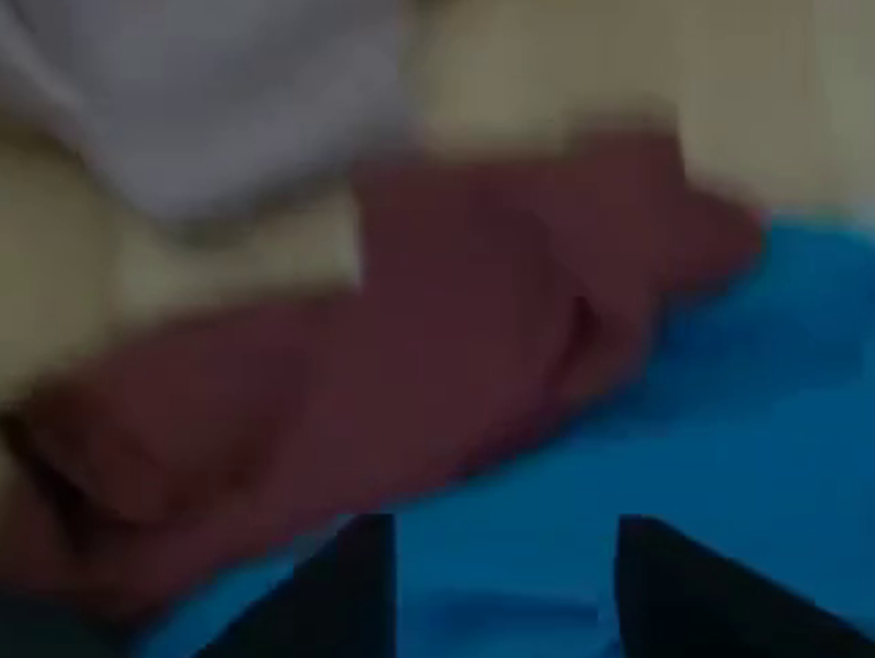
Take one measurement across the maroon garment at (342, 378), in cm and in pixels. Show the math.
Actual size ≈ 19.2 cm
Edge pixels: (26, 584), (680, 159)
Size in the image = √((680 - 26)² + (584 - 159)²) = 780 px
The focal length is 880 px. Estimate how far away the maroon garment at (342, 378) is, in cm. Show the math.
Depth = focal length · actual size / size in the image = 880 · 19.2 / 780 = 21.7 cm
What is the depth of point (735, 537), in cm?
16.3
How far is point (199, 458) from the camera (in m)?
0.217
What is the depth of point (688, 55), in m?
0.258
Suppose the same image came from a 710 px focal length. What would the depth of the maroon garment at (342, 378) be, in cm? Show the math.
Depth = focal length · actual size / size in the image = 710 · 19.2 / 780 = 17.5 cm
